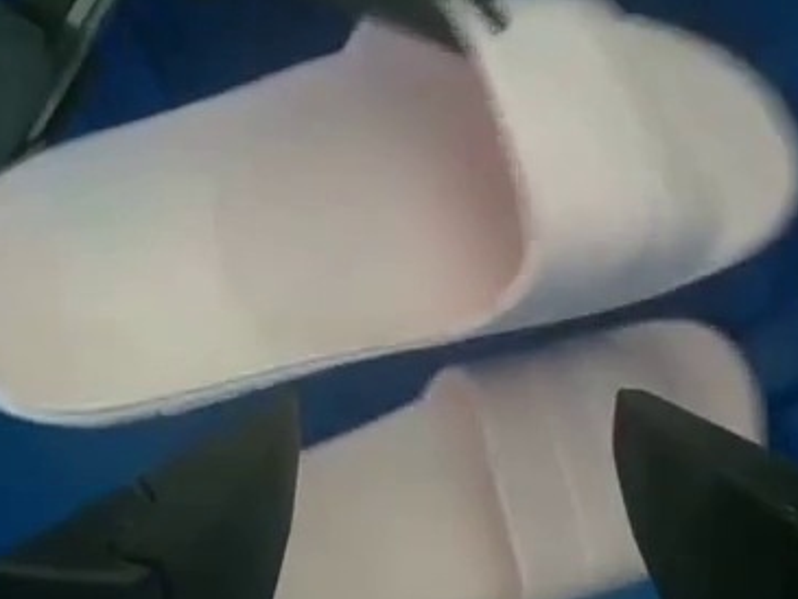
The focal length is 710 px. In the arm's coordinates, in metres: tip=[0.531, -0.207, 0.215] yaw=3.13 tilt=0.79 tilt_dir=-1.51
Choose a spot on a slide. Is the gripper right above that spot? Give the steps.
Slide: pixel (333, 235)
Going straight down, the gripper lands at: (455, 557)
Error right in the picture ≈ -0.033 m
Error up in the picture ≈ 0.077 m
Picture right, in the arm's axes = (cos(yaw), sin(yaw)) = (cos(3.13), sin(3.13)) = (-1.000, 0.012)
Picture up, in the arm's axes = (-sin(yaw), cos(yaw)) = (-0.012, -1.000)
Move = error right × picture right + error up × picture up = -0.033 × (-1.000, 0.012) + 0.077 × (-0.012, -1.000) = (0.032, -0.077) m
New position = tip + move = (0.531, -0.207) + (0.032, -0.077) = (0.563, -0.284) m
Length of the move = √(0.032² + (-0.077)²) = 0.083 m
Lined up (within 0.02 m)? 0.083 ≥ 0.02, so no
